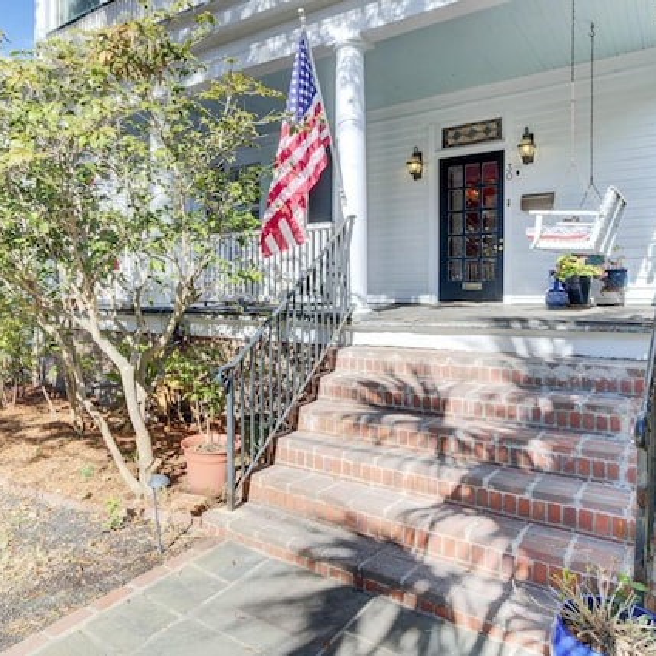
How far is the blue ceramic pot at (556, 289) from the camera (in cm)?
558.6
